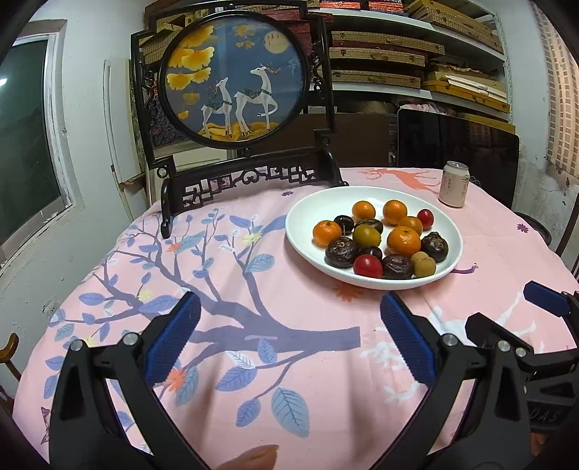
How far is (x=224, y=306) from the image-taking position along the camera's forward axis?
224mm

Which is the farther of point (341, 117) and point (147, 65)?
point (341, 117)

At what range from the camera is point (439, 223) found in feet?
0.978

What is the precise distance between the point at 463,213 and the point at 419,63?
1.003 meters

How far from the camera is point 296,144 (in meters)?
1.135

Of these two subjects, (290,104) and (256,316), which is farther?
(290,104)

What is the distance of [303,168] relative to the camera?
1.612 feet

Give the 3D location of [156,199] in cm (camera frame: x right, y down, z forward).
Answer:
(-85.7, -19.4, 124.7)

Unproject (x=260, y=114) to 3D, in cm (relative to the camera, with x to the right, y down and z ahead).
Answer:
(-5.9, -23.2, 40.3)

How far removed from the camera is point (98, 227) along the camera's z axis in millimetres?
883

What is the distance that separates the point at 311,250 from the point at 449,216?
0.298m

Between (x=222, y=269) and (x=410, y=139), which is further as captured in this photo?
(x=410, y=139)

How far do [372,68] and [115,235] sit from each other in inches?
68.17

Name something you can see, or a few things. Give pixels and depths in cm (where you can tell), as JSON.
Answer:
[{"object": "round deer screen", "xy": [235, 72], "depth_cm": 34.3}, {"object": "white plate", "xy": [304, 231], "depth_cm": 31.8}, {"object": "can", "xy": [454, 184], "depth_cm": 36.1}, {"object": "table", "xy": [489, 224]}]

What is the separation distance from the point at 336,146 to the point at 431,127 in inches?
21.32

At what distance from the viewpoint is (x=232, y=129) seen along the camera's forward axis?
1.299 ft

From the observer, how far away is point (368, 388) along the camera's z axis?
13.7 centimetres

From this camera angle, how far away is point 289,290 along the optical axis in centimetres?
24.1
